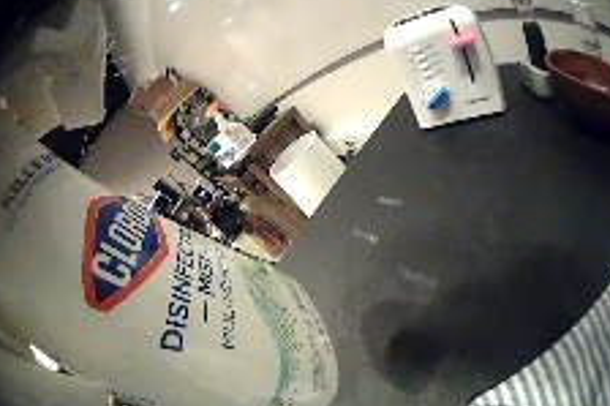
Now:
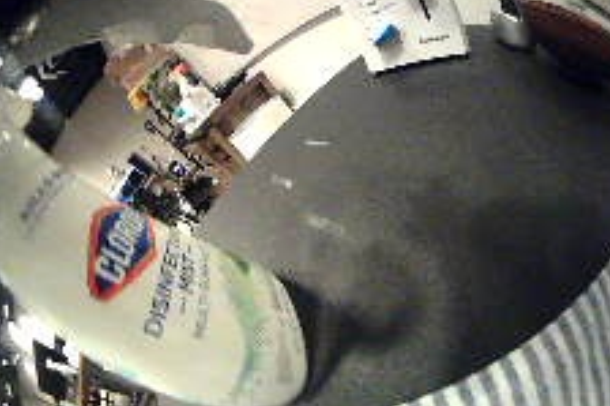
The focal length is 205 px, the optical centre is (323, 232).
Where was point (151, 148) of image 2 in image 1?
[178, 175]
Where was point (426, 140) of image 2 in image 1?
[485, 208]
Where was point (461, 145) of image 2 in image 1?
[510, 214]
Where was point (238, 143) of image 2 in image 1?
[282, 181]
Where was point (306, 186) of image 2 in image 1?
[392, 243]
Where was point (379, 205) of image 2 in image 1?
[459, 264]
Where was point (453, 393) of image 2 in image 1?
[515, 380]
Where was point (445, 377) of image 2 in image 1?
[509, 371]
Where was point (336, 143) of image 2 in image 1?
[409, 204]
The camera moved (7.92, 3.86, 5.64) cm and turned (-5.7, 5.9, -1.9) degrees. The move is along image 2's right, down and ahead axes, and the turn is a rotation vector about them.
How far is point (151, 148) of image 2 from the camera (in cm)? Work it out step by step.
Match in image 1: (178, 175)
Lens distortion: too large to triangulate
Depth ≈ 379.0 cm
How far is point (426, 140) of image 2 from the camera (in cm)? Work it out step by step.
Match in image 1: (485, 208)
Lens distortion: too large to triangulate
Depth ≈ 15.9 cm
